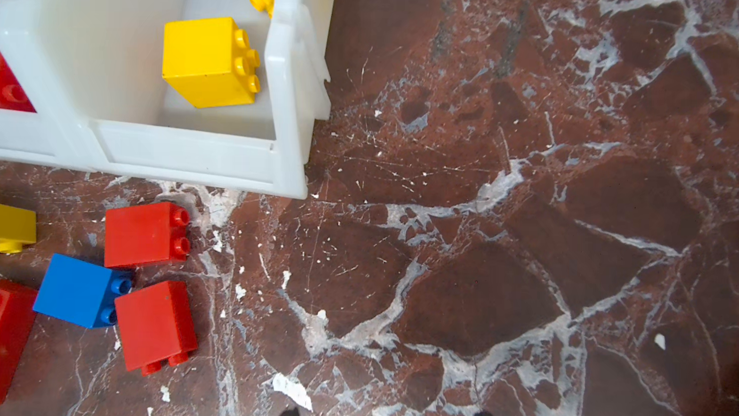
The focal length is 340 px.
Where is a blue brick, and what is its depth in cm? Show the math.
Location: (82, 286)
Edges: (43, 280), (113, 302)
Apparent span = √((113 - 43)² + (302 - 280)²) = 73 px
True span ≈ 4.2 cm
Distance = focal length · true span / apparent span = 340 · 4.2 / 73 = 19.6 cm
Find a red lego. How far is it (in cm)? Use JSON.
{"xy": [155, 322], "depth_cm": 18.5}
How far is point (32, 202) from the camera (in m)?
0.218
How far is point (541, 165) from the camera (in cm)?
20.0
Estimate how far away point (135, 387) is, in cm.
19.7
